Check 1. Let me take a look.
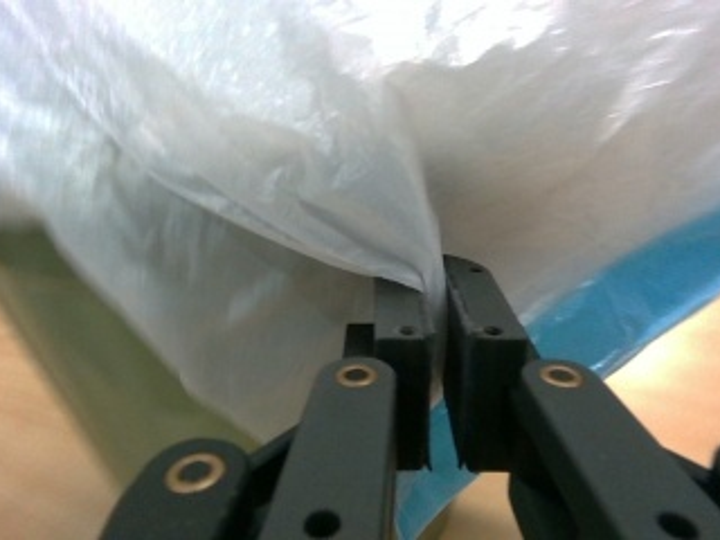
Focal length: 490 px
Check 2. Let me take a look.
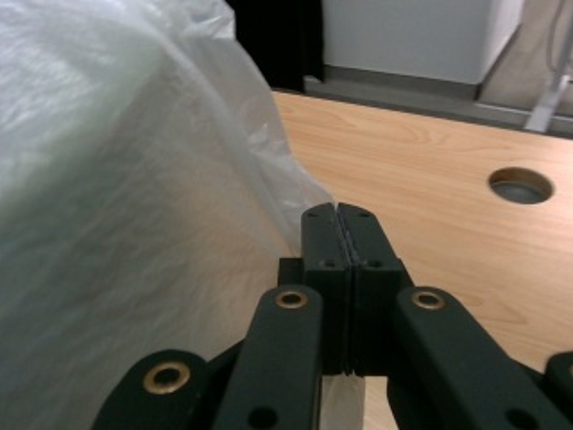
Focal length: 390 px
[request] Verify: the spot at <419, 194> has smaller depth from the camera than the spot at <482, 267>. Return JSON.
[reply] {"value": false}
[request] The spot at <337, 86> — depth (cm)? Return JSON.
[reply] {"value_cm": 182.6}
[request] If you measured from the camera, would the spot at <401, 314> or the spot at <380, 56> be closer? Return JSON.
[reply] {"value": "spot at <401, 314>"}
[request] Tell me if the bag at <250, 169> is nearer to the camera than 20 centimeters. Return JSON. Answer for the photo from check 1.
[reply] {"value": true}
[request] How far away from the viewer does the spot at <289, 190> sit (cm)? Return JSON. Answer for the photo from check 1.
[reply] {"value_cm": 10.0}
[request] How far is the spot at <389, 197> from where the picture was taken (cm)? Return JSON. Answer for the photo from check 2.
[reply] {"value_cm": 32.7}
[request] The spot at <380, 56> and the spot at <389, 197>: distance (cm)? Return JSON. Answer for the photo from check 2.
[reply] {"value_cm": 155.5}
